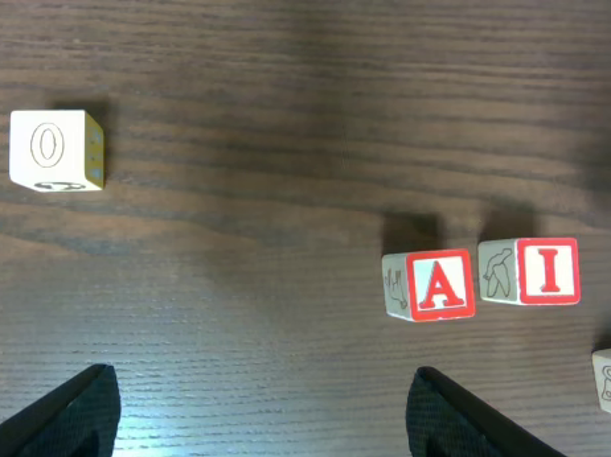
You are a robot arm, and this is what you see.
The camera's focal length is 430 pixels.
Robot self-check: advance 6 centimetres in gripper direction; still short of the cube located at <528, 266>? Yes
hmm, the block located at <429, 283>... left of my hand or right? Right
What's the approach distance from the fingertips to the block located at <429, 283> in cm? 8.8 centimetres
How far to the left or right of where the gripper is pointing is the cube located at <528, 266> in cm? 12.0 centimetres to the right
